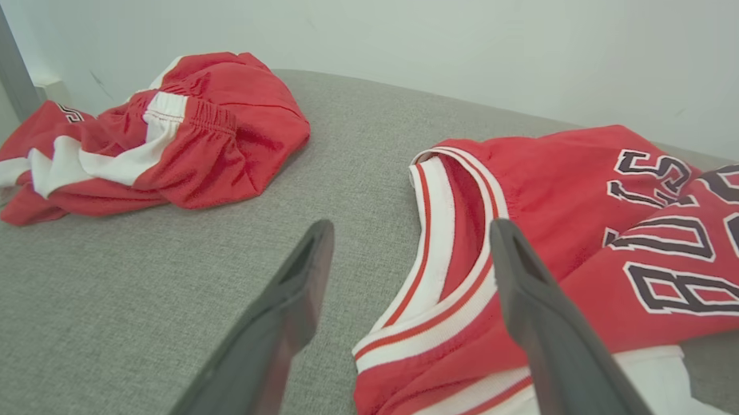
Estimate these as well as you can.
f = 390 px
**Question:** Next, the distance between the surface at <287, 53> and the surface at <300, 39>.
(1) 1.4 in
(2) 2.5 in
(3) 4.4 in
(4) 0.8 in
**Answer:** 1

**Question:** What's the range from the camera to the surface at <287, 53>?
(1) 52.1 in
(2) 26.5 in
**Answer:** 2

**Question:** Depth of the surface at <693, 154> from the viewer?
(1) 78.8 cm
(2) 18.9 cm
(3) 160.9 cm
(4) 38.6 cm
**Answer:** 4

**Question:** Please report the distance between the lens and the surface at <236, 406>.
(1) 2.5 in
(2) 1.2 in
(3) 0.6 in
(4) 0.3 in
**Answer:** 1

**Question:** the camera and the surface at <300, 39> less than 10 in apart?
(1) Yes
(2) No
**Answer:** 2

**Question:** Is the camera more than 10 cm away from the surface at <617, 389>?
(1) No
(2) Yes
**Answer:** 1

